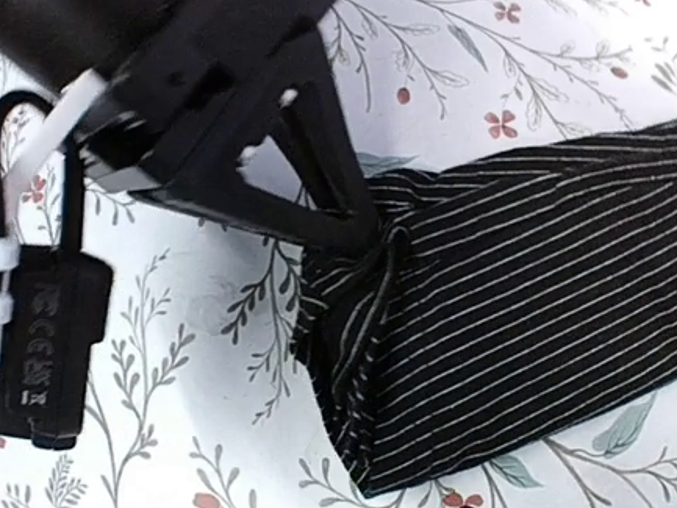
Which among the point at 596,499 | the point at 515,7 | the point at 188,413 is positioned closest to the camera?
the point at 596,499

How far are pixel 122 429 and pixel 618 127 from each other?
0.234m

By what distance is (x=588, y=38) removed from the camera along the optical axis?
0.694 feet

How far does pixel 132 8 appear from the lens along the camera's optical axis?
108 mm

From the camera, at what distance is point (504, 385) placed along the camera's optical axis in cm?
17.1

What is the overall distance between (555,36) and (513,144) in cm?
6.3

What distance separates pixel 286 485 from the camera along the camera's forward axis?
6.89 inches

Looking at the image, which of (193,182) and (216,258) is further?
(216,258)

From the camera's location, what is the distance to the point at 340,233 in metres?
0.172

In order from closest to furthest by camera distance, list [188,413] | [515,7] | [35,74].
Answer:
[35,74]
[188,413]
[515,7]

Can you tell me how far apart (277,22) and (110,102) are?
1.67 inches

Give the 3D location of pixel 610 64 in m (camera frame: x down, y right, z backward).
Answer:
(-0.083, 0.122, -0.206)

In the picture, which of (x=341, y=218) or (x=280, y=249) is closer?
(x=341, y=218)

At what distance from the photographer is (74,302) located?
0.375 feet

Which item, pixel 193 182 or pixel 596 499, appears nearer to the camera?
pixel 193 182

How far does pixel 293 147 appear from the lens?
17.3cm

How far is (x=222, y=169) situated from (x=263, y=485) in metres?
0.113

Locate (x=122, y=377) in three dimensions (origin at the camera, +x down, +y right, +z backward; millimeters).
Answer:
(49, -85, -194)

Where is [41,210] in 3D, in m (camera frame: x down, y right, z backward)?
(-0.021, -0.140, -0.224)

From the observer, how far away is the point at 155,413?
0.189 meters

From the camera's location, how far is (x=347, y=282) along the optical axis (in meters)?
0.182

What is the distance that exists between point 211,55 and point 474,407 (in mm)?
134

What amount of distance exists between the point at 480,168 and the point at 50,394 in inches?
6.42
